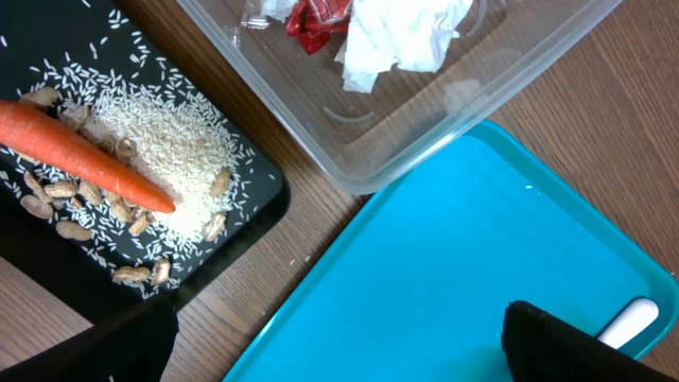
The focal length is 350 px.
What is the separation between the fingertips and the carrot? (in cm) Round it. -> 25
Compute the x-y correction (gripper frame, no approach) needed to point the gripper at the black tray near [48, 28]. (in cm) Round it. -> 20 to the left, then 7 up
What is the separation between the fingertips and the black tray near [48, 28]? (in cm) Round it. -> 29
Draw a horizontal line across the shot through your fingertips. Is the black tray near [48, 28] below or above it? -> above
